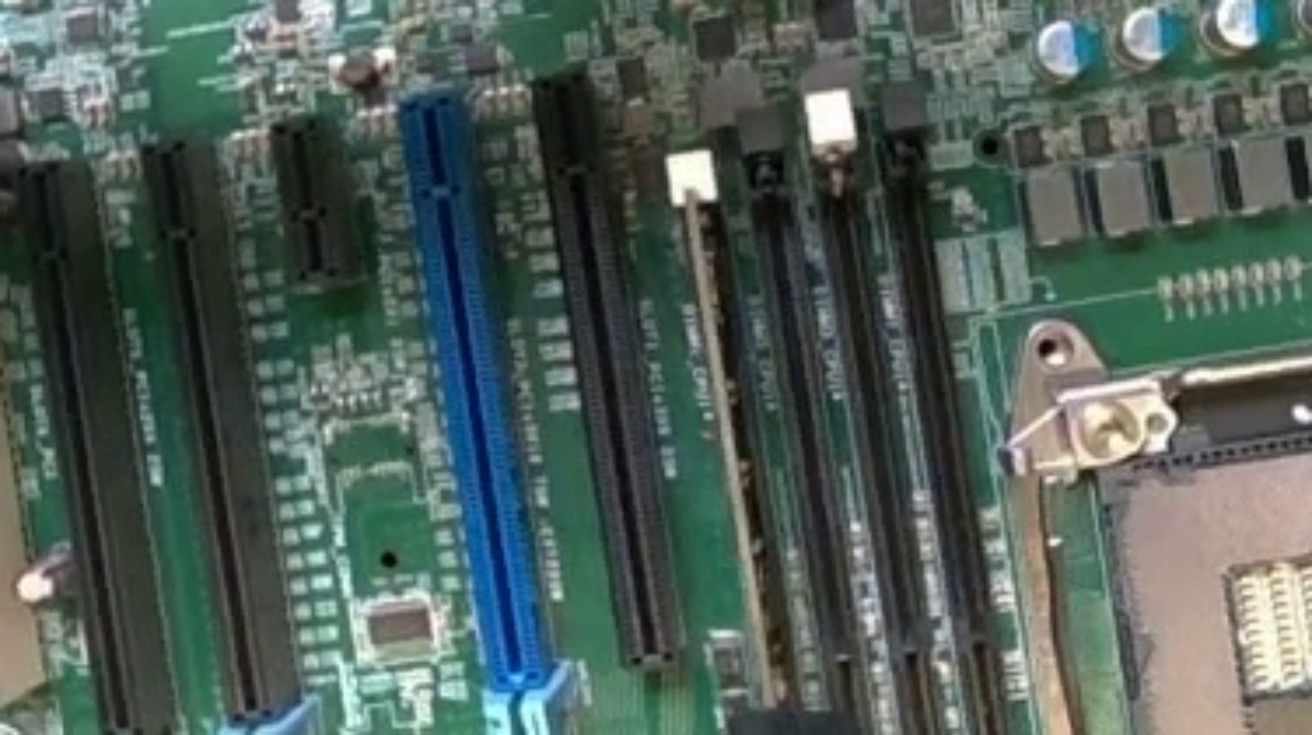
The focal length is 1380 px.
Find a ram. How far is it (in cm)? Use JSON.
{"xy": [474, 404], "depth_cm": 20.8}
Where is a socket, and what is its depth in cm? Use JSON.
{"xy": [1289, 607], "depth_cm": 21.0}
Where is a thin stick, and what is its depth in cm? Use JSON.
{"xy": [729, 432], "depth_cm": 20.1}
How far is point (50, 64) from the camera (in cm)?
22.1
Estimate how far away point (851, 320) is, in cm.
21.2
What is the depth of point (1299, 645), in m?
0.210
